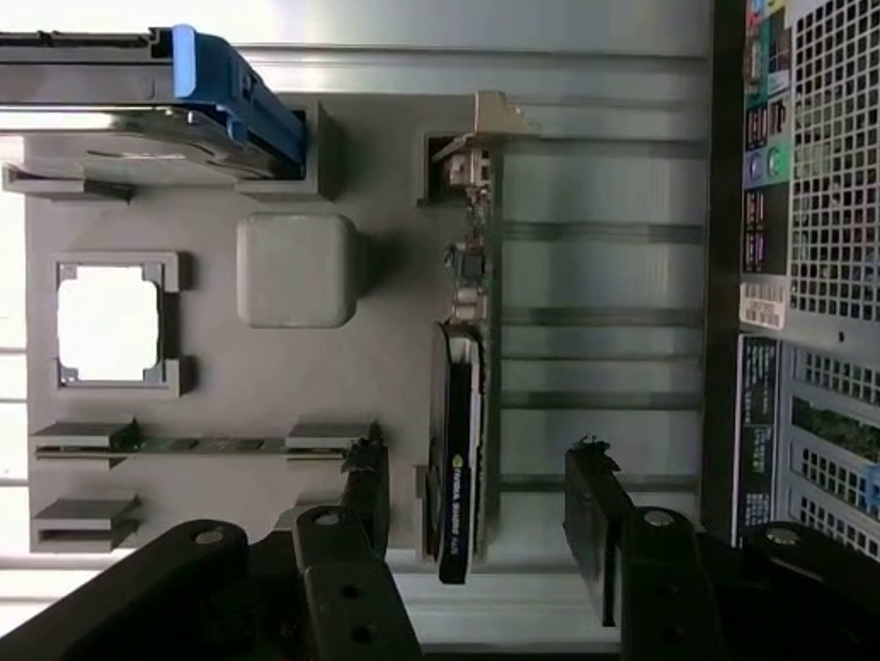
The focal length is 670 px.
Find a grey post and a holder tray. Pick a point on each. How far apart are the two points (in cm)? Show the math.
Grey post: pixel (293, 270), depth ≈ 16.6 cm
Holder tray: pixel (383, 365), depth ≈ 30.9 cm
Offset in the image plane ≈ 4.5 cm
Depth offset = 30.9 − 16.6 = 14.3 cm
Total distance = √(offset in the image plane² + depth offset²) = √(4.5² + 14.3²) = 15.0 cm
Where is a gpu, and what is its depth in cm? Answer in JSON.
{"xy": [458, 440], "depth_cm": 23.4}
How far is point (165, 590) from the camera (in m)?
0.086
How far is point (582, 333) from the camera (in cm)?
31.4
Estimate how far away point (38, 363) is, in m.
0.304
